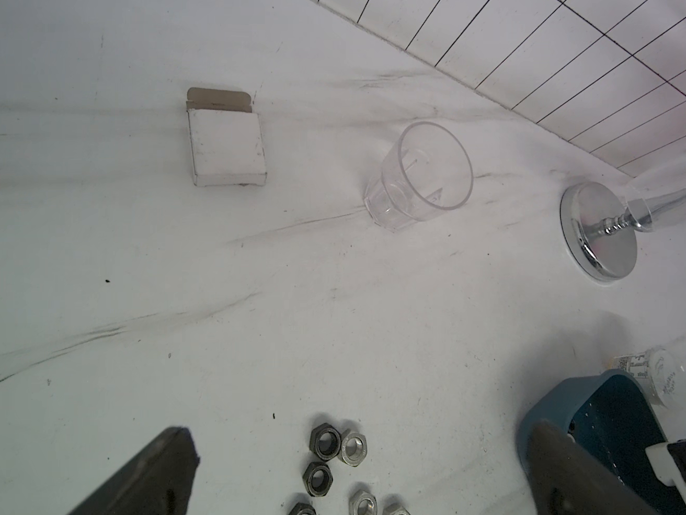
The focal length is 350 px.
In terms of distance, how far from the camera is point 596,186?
1.783ft

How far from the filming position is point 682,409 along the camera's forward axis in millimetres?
536

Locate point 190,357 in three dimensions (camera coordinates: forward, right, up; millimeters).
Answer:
(281, -119, -73)

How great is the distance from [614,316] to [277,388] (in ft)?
1.65

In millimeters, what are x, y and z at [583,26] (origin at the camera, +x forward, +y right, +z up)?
(423, 300, 271)

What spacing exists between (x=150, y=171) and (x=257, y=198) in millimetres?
91

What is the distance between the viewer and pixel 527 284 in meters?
0.46

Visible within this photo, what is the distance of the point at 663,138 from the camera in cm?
56.1

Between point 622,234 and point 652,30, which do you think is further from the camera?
point 622,234

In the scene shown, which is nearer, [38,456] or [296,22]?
[38,456]

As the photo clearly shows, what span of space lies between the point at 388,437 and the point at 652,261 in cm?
57.7

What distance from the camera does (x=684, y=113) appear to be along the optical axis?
513mm

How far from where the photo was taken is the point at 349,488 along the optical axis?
31.1 centimetres

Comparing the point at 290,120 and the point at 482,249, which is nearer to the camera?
the point at 290,120

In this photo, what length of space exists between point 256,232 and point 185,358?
4.48 inches

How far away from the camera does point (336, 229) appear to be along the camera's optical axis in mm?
360

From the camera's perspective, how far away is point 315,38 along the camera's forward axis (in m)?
0.40

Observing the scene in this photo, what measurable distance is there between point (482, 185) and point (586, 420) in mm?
294

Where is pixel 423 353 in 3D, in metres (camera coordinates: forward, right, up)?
(0.370, 0.084, -0.092)

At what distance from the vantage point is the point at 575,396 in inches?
14.65

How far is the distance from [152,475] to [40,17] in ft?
1.24

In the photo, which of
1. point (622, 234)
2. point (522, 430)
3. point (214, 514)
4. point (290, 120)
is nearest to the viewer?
point (214, 514)

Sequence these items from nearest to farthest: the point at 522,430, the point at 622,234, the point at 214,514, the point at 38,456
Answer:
the point at 38,456, the point at 214,514, the point at 522,430, the point at 622,234
